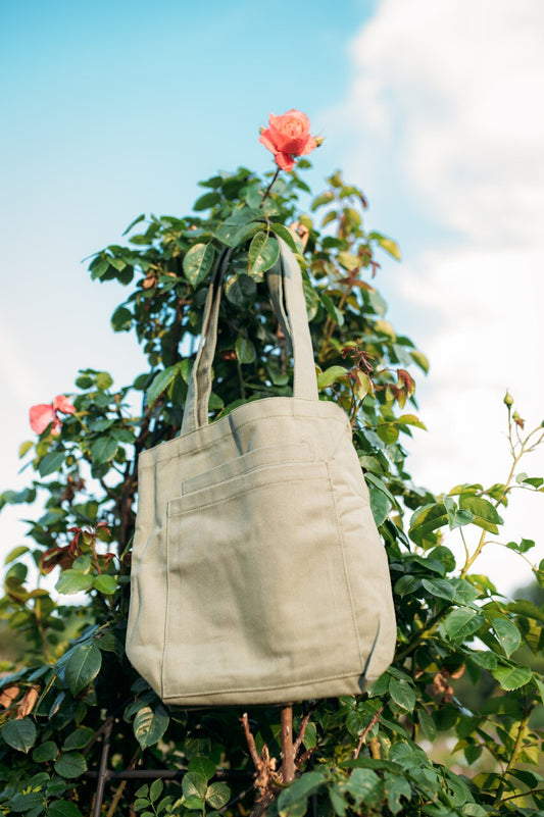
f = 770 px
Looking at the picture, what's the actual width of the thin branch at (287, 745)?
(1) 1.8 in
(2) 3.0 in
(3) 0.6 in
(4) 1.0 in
(3) 0.6 in
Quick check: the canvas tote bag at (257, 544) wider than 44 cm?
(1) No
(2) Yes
(1) No
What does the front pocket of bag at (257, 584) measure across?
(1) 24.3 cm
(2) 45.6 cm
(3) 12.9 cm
(1) 24.3 cm
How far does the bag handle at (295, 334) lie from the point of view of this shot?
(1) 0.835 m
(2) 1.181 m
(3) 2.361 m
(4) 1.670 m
(2) 1.181 m
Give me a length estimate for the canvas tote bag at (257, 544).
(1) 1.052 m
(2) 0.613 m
(2) 0.613 m
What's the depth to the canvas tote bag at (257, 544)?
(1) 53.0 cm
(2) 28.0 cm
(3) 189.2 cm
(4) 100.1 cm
(4) 100.1 cm
